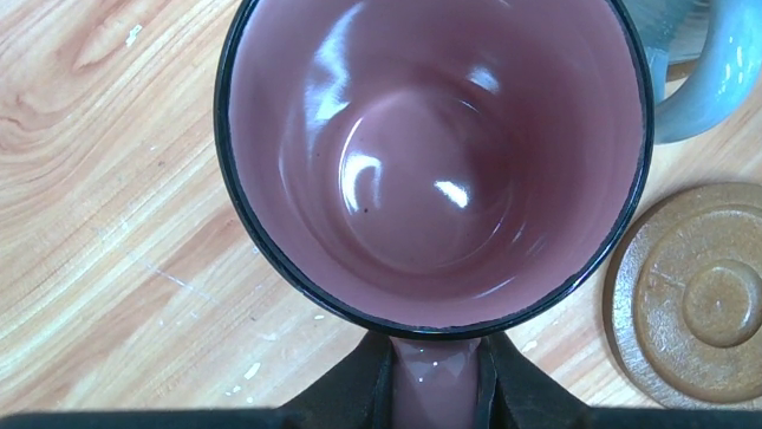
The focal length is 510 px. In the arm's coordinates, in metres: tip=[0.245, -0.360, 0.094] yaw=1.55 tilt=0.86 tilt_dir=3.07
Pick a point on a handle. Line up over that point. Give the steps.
Handle: pixel (717, 88)
Spot straight below the gripper: (443, 316)
Error right in the image: about 0.079 m
Error up in the image: about 0.069 m
Image right, in the arm's axes = (cos(yaw), sin(yaw)) = (cos(1.55), sin(1.55)) = (0.021, 1.000)
Image up, in the arm's axes = (-sin(yaw), cos(yaw)) = (-1.000, 0.021)
Move = error right * image right + error up * image up = 0.079 * (0.021, 1.000) + 0.069 * (-1.000, 0.021) = (-0.067, 0.080) m
Goal = tip + move = (0.245, -0.360) + (-0.067, 0.080) = (0.178, -0.280) m
Length of the move = sqrt((-0.067)^2 + 0.080^2) = 0.104 m
Lined up to begin with (within 0.02 m)? 0.104 >= 0.02, so no
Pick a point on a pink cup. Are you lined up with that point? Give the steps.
Pink cup: pixel (435, 101)
Spot straight below the gripper: (443, 316)
Error right in the image: about -0.004 m
Error up in the image: about 0.057 m
Image right, in the arm's axes = (cos(yaw), sin(yaw)) = (cos(1.55), sin(1.55)) = (0.021, 1.000)
Image up, in the arm's axes = (-sin(yaw), cos(yaw)) = (-1.000, 0.021)
Move = error right * image right + error up * image up = -0.004 * (0.021, 1.000) + 0.057 * (-1.000, 0.021) = (-0.057, -0.003) m
Goal = tip + move = (0.245, -0.360) + (-0.057, -0.003) = (0.188, -0.363) m
Length of the move = sqrt((-0.057)^2 + (-0.003)^2) = 0.057 m
Lined up (within 0.02 m)? 0.057 >= 0.02, so no
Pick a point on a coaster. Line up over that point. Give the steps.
Coaster: pixel (723, 284)
Spot straight below the gripper: (443, 316)
Error right in the image: about 0.132 m
Error up in the image: about 0.007 m
Image right, in the arm's axes = (cos(yaw), sin(yaw)) = (cos(1.55), sin(1.55)) = (0.021, 1.000)
Image up, in the arm's axes = (-sin(yaw), cos(yaw)) = (-1.000, 0.021)
Move = error right * image right + error up * image up = 0.132 * (0.021, 1.000) + 0.007 * (-1.000, 0.021) = (-0.004, 0.132) m
Goal = tip + move = (0.245, -0.360) + (-0.004, 0.132) = (0.241, -0.228) m
Length of the move = sqrt((-0.004)^2 + 0.132^2) = 0.132 m
Lined up to begin with (within 0.02 m)? 0.132 >= 0.02, so no
